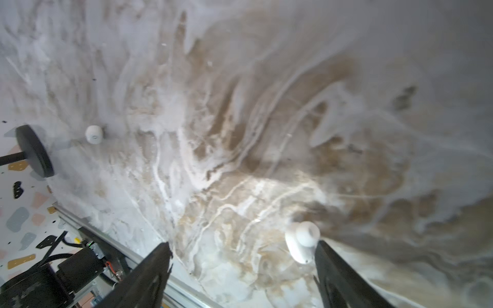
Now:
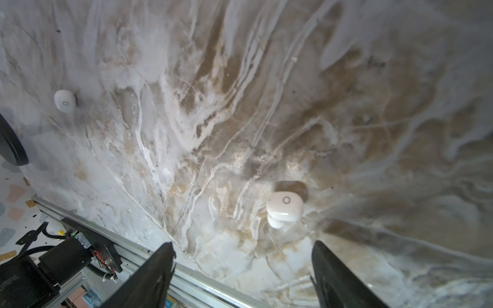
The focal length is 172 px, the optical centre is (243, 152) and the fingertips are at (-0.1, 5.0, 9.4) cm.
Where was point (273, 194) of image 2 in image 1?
[272, 237]
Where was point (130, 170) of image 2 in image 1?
[145, 196]
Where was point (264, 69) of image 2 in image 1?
[264, 138]
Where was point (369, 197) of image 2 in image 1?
[355, 253]
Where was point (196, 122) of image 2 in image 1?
[206, 168]
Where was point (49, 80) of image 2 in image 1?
[81, 113]
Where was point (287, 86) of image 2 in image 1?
[283, 154]
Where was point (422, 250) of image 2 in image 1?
[402, 305]
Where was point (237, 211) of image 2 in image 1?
[240, 246]
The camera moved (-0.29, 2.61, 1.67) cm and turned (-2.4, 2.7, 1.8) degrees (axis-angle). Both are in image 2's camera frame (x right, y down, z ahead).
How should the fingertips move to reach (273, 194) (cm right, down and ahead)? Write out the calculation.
Same point in image 1: (272, 237)
Lens distortion: small, but non-square pixels can throw off triangulation
Depth ≈ 10.8 cm
Right of the camera = (x - centre x) * depth / focal length = (273 - 243) * 10.8 / 172 = 1.9 cm
Down from the camera = (y - centre y) * depth / focal length = (194 - 152) * 10.8 / 172 = 2.6 cm
Offset = (right, down, depth) - fingertips = (1.9, 2.6, 10.8) - (-0.1, 5.0, 9.4) = (2.0, -2.4, 1.4) cm
Would the fingertips close on that exact spot? no
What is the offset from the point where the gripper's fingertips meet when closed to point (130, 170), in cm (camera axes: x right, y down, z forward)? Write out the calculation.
Same point in image 1: (145, 196)
Lens distortion: small, but non-square pixels can throw off triangulation
Depth ≈ 18.2 cm
Right of the camera ≈ -12.0 cm
Down from the camera ≈ 1.7 cm
Offset = (right, down, depth) - fingertips = (-12.0, 1.7, 18.2) - (-0.1, 5.0, 9.4) = (-11.9, -3.3, 8.8) cm
Would the fingertips close on that exact spot? no
